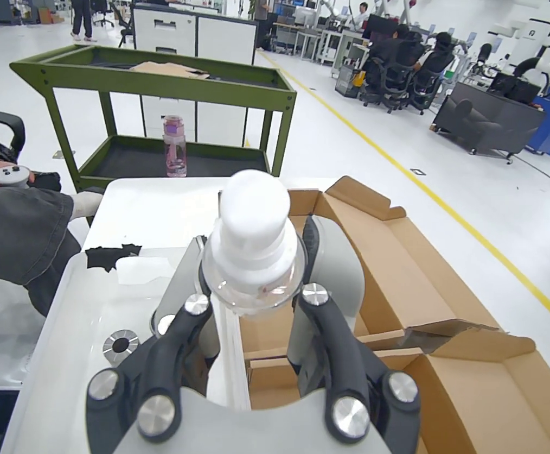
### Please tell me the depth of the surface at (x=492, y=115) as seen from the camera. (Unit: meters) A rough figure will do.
It's roughly 2.86m from the lens.

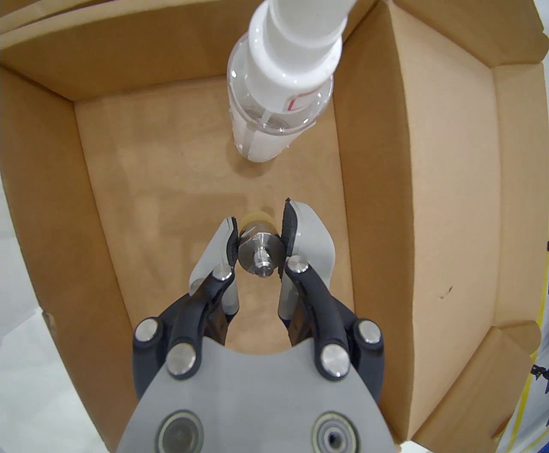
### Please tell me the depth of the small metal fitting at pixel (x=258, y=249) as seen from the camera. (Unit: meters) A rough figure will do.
It's roughly 0.11m from the lens.

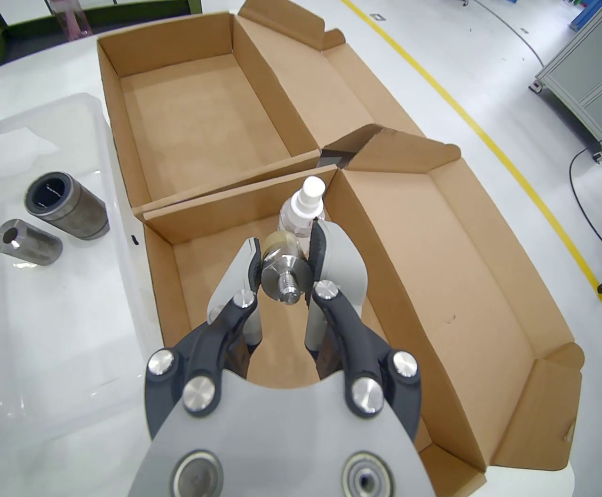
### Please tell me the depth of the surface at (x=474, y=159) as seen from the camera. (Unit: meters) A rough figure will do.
It's roughly 1.29m from the lens.

